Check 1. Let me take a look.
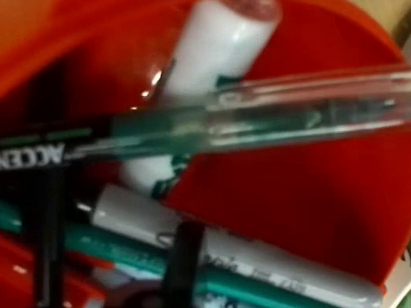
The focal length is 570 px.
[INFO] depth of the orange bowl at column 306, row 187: 19.1 cm
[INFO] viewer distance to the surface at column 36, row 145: 13.6 cm
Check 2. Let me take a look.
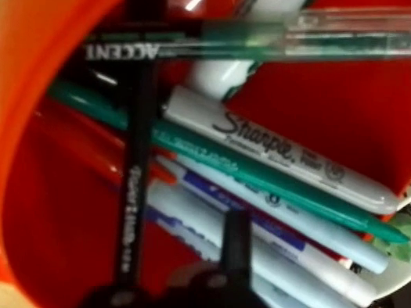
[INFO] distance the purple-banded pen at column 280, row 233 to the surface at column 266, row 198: 1.3 cm
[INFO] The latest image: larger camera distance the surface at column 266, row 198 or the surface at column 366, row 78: The surface at column 366, row 78
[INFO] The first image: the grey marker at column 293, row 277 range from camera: 14.7 cm
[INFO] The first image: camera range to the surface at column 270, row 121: 12.5 cm
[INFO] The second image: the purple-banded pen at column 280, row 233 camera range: 16.8 cm
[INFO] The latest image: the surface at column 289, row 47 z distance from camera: 14.6 cm
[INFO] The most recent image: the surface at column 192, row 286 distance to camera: 11.8 cm
